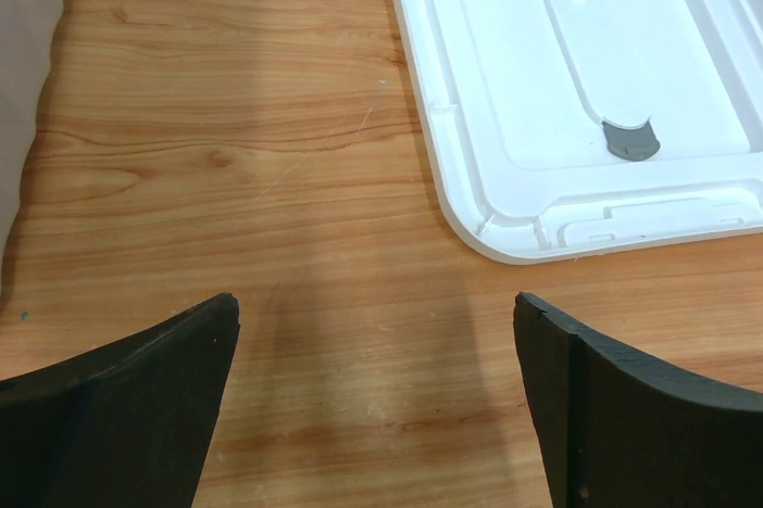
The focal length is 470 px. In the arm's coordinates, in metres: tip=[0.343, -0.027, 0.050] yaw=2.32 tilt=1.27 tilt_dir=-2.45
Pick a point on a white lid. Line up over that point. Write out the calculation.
White lid: pixel (540, 63)
Going straight down, the gripper lands at: (362, 328)
Error right in the image ≈ 0.086 m
Error up in the image ≈ 0.139 m
Image right, in the arm's axes = (cos(yaw), sin(yaw)) = (cos(2.32), sin(2.32)) = (-0.681, 0.732)
Image up, in the arm's axes = (-sin(yaw), cos(yaw)) = (-0.732, -0.681)
Move = error right · image right + error up · image up = 0.086 · (-0.681, 0.732) + 0.139 · (-0.732, -0.681) = (-0.160, -0.032) m
New position = tip + move = (0.343, -0.027) + (-0.160, -0.032) = (0.183, -0.059) m
Distance to move = √((-0.160)² + (-0.032)²) = 0.163 m
Already lined up (within 0.02 m)? 0.163 ≥ 0.02, so no
